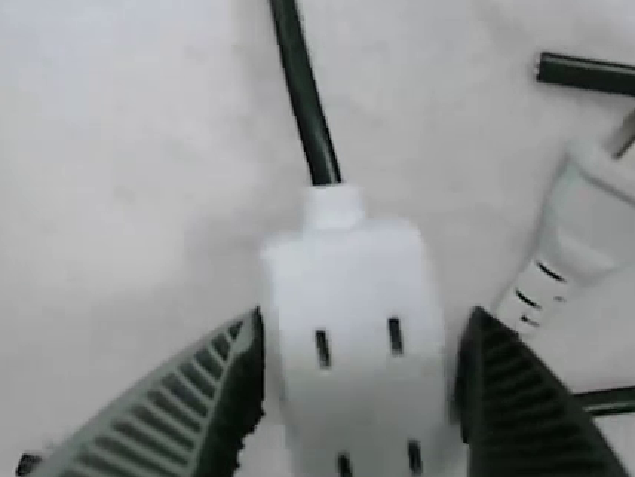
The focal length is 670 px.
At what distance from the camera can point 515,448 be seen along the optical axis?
0.094m

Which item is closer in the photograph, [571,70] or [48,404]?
[571,70]

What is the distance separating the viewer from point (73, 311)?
0.145m

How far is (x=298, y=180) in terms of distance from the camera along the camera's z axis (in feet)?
0.439

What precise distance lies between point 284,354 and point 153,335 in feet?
0.148

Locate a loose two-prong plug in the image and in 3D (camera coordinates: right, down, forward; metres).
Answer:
[600, 213], at (0.056, -0.005, 0.134)

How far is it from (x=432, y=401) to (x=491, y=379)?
0.044ft

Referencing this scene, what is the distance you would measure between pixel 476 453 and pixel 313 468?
34mm

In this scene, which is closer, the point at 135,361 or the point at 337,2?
the point at 337,2

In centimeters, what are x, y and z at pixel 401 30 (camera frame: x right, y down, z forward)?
(1.6, -3.9, 12.3)

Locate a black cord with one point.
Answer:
[287,33]

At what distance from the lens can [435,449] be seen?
11.9cm

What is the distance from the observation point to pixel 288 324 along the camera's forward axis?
0.113 metres

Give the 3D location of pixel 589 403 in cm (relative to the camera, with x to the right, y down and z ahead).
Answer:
(5.9, 3.5, 14.8)

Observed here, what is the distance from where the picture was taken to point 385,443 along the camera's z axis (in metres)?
0.118

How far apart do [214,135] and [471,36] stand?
0.171 feet

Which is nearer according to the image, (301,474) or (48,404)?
(301,474)

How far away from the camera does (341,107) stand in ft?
0.422

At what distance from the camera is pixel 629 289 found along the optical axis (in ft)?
0.461

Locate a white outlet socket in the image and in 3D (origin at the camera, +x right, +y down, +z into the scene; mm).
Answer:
(349, 293), at (5, 9, 114)
